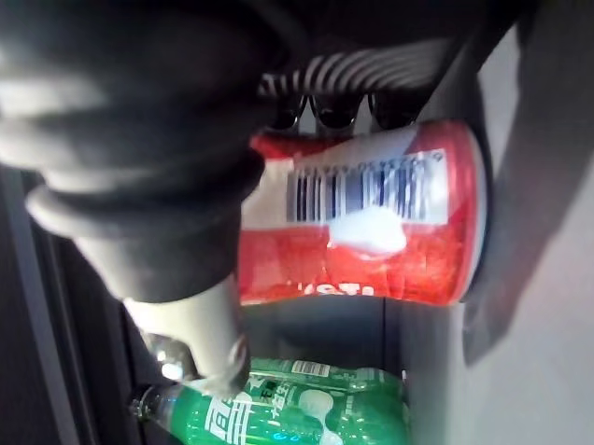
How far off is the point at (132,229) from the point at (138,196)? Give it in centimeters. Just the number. 0.7
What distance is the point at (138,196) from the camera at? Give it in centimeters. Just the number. 4.9
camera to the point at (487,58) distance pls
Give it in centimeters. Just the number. 7.3
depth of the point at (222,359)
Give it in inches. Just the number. 3.0
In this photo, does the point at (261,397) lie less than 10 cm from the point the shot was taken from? nope
